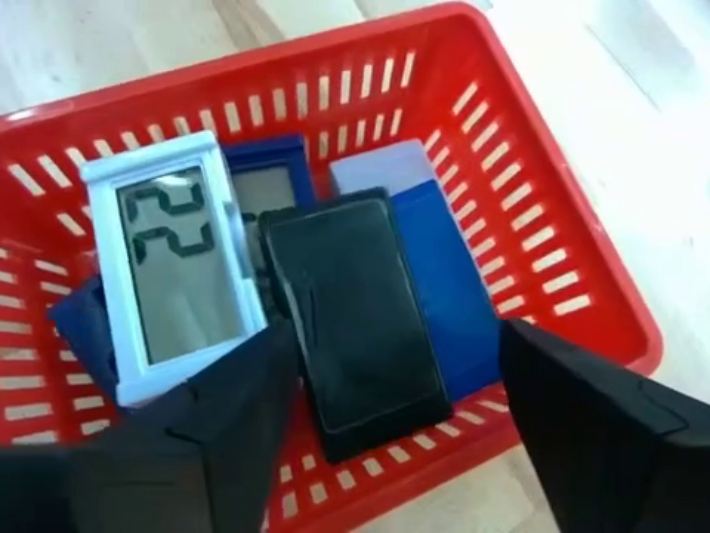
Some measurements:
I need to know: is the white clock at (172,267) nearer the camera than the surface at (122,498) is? No
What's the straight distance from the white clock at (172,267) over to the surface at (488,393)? Looks like 9.2 centimeters.
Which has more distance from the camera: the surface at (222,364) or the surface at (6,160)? The surface at (6,160), it's more distant.
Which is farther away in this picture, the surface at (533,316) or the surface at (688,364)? Looks like the surface at (688,364).
